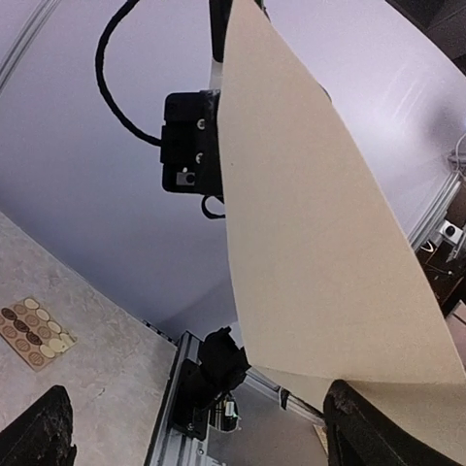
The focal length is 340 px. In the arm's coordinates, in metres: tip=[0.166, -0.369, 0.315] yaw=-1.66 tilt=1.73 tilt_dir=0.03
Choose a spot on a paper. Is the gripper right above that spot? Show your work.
Paper: pixel (335, 301)
Going straight down, the gripper lands at: (197, 403)
Offset right in the picture ~ 0.014 m
Offset up in the picture ~ 0.006 m
Picture right, in the arm's axes = (cos(yaw), sin(yaw)) = (cos(-1.66), sin(-1.66)) = (-0.089, -0.996)
Picture up, in the arm's axes = (-sin(yaw), cos(yaw)) = (0.996, -0.089)
Move = offset right * picture right + offset up * picture up = 0.014 * (-0.089, -0.996) + 0.006 * (0.996, -0.089) = (0.005, -0.014) m
New position = tip + move = (0.166, -0.369) + (0.005, -0.014) = (0.171, -0.383) m
Distance to move = sqrt(0.005**2 + (-0.014)**2) = 0.015 m
Lined up (within 0.02 m)? 0.015 < 0.02, so yes
